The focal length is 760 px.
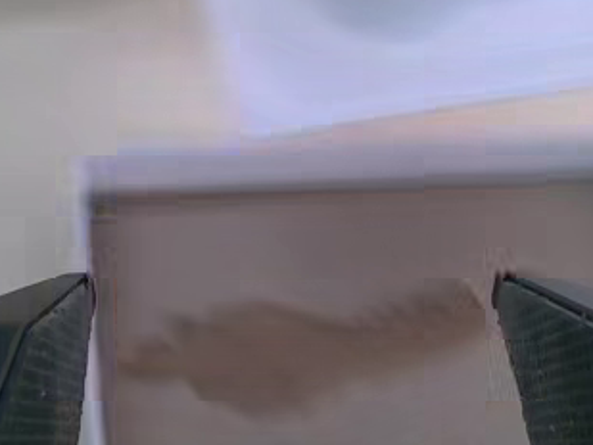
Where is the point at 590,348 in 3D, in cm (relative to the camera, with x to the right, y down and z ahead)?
(3.0, 1.3, 7.9)

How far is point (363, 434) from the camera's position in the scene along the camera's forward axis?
0.605 ft

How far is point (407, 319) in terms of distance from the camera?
0.205 metres

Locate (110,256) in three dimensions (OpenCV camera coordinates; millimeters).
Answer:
(-48, 9, 193)

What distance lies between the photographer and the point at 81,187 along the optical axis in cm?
20.1

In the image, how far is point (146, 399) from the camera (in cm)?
17.7

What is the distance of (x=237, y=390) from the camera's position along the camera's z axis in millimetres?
184

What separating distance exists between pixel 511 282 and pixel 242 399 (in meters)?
0.097

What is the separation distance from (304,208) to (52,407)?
0.140 m

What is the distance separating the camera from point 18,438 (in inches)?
2.62

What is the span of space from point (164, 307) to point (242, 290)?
0.070 ft

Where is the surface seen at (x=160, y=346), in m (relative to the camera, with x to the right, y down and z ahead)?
(-0.034, 0.031, 0.185)

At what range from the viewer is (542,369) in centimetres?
9.2

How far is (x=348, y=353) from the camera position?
195mm

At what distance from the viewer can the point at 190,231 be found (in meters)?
0.202
